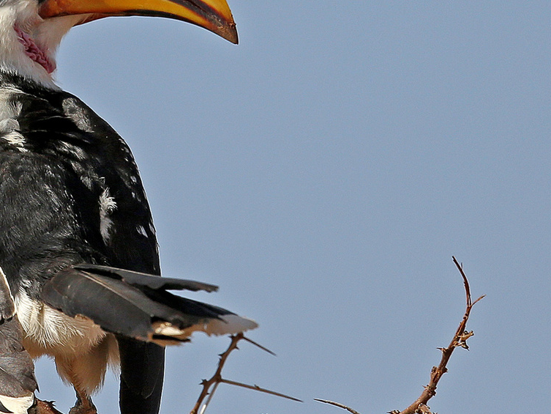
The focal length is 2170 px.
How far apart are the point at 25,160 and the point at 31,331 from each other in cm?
94

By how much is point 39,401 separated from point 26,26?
3303 millimetres

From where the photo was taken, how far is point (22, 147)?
7.63 metres

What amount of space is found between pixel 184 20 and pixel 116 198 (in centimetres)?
156

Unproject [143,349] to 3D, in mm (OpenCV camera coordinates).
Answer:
(-414, 449, 6812)

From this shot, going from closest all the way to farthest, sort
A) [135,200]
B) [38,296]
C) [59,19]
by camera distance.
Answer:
[38,296] < [135,200] < [59,19]

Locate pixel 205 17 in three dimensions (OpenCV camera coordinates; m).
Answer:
(-0.29, -0.77, 8.87)

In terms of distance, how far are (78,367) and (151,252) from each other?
679 millimetres

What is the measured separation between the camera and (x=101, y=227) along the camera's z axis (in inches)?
291

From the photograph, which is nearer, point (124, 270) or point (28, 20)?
point (124, 270)

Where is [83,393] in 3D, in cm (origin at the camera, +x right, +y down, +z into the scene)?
(-63, 61, 710)

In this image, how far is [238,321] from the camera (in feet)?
16.8

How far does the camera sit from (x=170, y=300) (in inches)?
220

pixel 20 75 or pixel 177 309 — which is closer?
pixel 177 309

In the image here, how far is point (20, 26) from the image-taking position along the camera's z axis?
9.06m

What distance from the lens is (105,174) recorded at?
7.77 meters

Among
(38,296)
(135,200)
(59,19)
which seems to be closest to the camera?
(38,296)

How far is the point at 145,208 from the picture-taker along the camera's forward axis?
7.92m

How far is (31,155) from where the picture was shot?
753 cm

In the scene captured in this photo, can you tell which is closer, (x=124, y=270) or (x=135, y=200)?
(x=124, y=270)

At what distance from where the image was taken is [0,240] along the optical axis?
7.06m

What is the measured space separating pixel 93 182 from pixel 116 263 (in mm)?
482

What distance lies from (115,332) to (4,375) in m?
0.71
